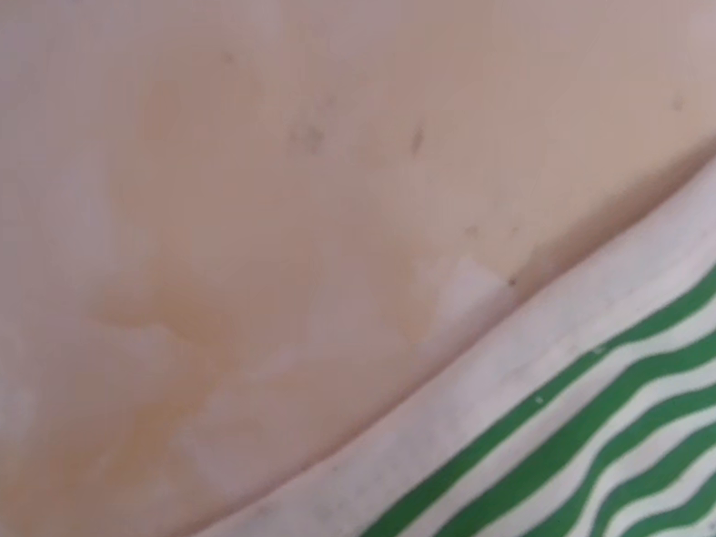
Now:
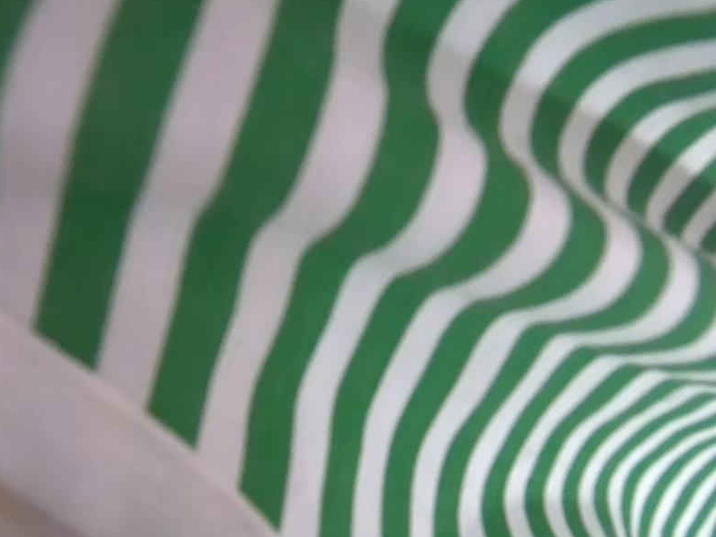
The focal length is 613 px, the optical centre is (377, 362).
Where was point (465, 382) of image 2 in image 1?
out of view
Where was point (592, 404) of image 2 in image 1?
out of view
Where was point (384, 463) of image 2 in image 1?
out of view
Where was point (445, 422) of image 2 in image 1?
out of view
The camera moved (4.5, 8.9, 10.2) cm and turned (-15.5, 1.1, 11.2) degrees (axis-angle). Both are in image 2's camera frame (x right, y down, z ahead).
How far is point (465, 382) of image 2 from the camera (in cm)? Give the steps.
In image 1: out of view, so can't triangulate
Depth ≈ 8.8 cm
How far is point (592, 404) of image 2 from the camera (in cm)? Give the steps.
In image 1: out of view, so can't triangulate
Depth ≈ 10.0 cm
